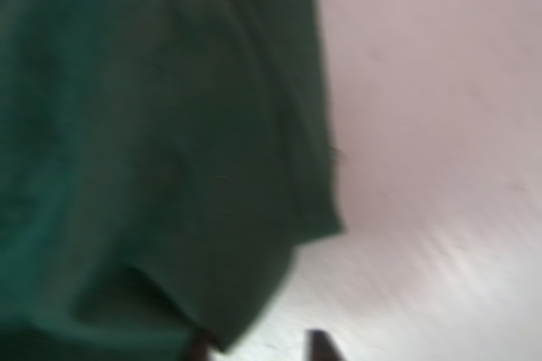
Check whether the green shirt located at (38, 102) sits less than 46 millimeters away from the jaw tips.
Nope
